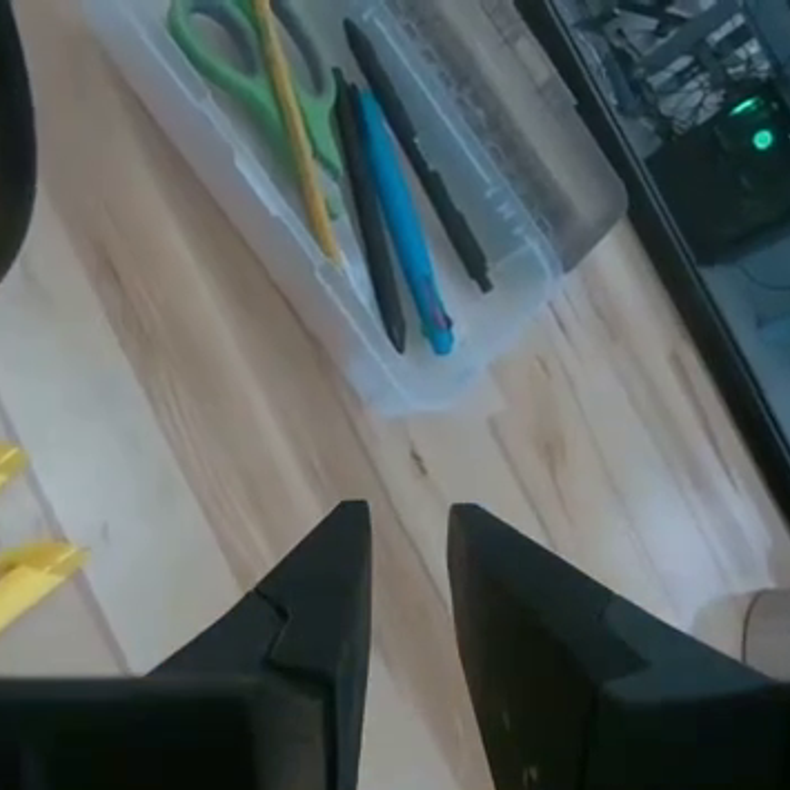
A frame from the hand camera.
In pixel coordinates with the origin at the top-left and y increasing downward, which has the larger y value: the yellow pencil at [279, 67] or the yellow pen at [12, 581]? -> the yellow pen
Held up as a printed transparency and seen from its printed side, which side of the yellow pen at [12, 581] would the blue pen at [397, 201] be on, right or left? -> right
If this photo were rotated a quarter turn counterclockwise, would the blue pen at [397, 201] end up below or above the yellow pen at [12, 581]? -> above
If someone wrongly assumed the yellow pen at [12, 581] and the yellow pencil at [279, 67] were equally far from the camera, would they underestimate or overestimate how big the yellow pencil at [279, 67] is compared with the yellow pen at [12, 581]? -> underestimate
